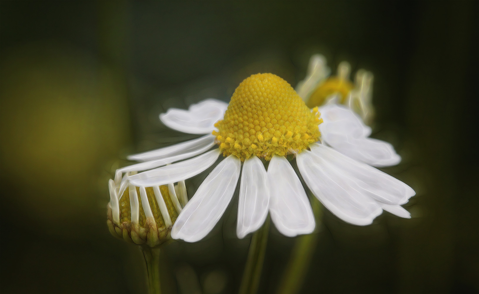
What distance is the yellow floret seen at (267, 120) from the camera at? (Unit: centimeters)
Somewhere near 2.8 cm.
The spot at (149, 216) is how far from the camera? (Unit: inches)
Close to 0.9 in.
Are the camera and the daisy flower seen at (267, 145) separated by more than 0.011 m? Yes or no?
yes
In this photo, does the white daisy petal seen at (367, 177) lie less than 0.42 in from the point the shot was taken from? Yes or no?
no
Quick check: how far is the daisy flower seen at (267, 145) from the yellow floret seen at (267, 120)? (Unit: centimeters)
Around 0.2 cm.
